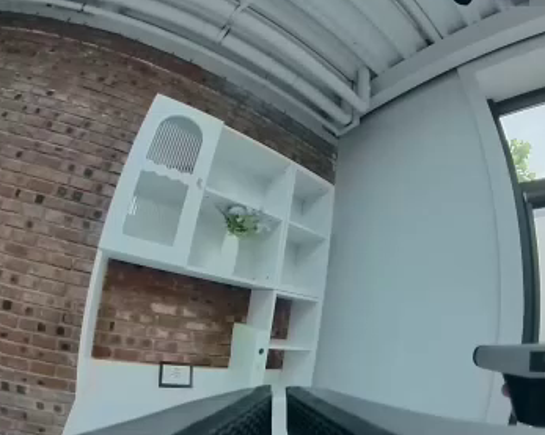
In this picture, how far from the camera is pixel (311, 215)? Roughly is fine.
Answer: about 144 cm
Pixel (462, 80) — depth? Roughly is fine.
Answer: about 126 cm
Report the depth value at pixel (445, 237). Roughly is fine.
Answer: about 107 cm
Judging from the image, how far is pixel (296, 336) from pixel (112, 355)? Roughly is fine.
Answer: about 93 cm
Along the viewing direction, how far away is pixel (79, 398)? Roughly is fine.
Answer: about 51 cm
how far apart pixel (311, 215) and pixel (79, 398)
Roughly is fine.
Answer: about 141 cm
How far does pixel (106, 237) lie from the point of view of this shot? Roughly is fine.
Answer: about 70 cm
